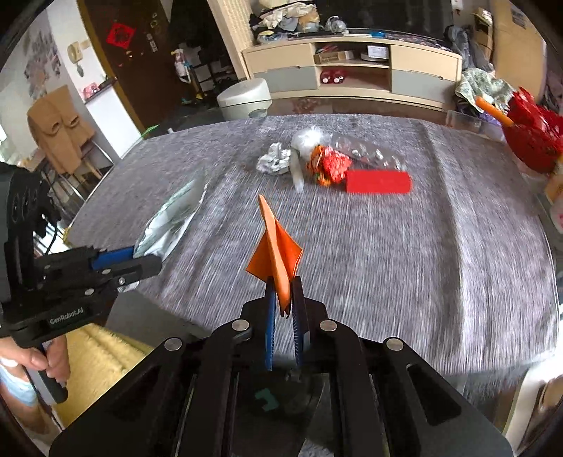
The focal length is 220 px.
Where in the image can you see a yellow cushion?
(94, 358)

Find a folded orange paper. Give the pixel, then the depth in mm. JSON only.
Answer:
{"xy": [276, 253], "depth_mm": 115}

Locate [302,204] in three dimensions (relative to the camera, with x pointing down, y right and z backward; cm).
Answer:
(-3.1, 2.5, -24.6)

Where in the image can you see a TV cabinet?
(352,66)

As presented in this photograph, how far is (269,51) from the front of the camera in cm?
108.2

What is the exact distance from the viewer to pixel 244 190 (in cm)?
28.2

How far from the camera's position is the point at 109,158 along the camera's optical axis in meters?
1.251

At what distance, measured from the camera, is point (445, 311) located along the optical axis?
140 millimetres

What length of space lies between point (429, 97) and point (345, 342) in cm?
156.6

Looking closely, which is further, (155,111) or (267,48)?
(155,111)

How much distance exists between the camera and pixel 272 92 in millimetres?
1349

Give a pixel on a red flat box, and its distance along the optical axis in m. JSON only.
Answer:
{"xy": [378, 182], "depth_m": 0.217}

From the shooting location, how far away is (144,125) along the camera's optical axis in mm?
1527

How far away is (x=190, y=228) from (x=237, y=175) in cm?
10.3

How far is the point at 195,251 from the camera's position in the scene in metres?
0.239

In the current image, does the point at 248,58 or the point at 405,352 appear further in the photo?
the point at 248,58

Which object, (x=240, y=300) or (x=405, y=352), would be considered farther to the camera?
(x=240, y=300)

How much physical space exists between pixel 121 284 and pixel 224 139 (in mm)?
344

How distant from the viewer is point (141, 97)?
1481 millimetres

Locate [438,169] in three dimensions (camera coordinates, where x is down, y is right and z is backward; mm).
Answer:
(-84, 213, -228)

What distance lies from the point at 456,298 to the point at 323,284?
0.130 metres

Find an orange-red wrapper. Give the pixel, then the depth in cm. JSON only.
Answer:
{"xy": [329, 163], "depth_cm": 22.6}
